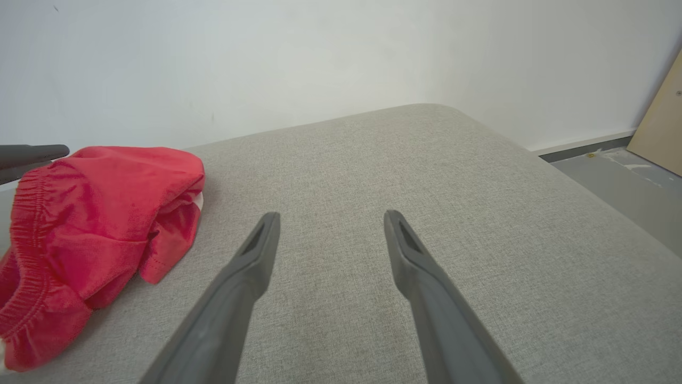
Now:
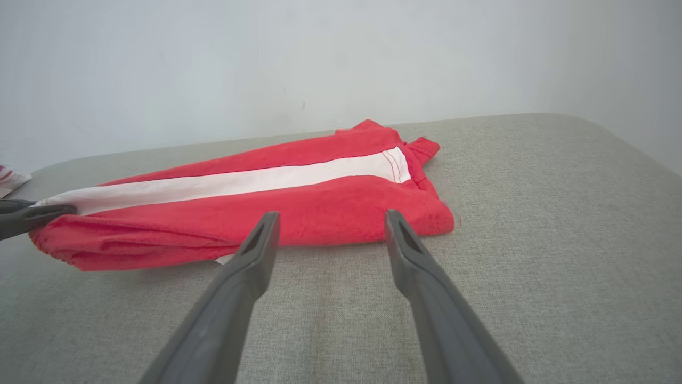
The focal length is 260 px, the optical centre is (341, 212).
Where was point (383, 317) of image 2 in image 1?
hidden
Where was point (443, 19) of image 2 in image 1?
[323, 32]
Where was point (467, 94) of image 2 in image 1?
[357, 95]
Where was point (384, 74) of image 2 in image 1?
[282, 83]
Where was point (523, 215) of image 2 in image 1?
[378, 180]
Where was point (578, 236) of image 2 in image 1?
[415, 188]
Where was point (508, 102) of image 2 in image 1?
[392, 99]
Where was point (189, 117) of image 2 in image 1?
[90, 140]
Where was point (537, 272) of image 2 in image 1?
[382, 217]
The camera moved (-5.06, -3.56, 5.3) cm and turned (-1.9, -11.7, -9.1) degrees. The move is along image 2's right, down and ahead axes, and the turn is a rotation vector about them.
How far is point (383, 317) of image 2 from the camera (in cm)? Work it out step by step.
Match in image 1: hidden, so can't triangulate
Depth ≈ 17.0 cm
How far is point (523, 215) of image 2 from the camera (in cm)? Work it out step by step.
Match in image 1: (378, 180)
Lens distortion: small
With the camera's turn undone = (378, 180) rotated by (1.9, 11.7, 9.1) degrees = (440, 180)
Disparity in x = 440 − 523 = -83 px
Pixels from centre = 440 − 341 = 99 px
Depth = (focal length × move right − pixels from centre × move ahead) ÷ disparity = (260 × (-5.06) − 99 × 5.3) ÷ (-83) = (-1315.6 − 524.7) ÷ (-83) = -1840.3 ÷ (-83) = 22.2 cm
